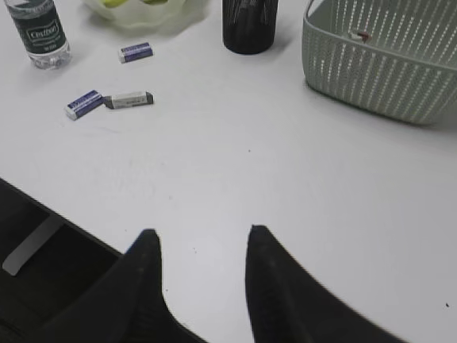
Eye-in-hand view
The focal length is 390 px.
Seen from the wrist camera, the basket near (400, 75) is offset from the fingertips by 214 millimetres to the right.
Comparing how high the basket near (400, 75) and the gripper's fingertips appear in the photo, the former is higher.
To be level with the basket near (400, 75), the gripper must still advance 319 millimetres.
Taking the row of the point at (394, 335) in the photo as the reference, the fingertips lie above it.
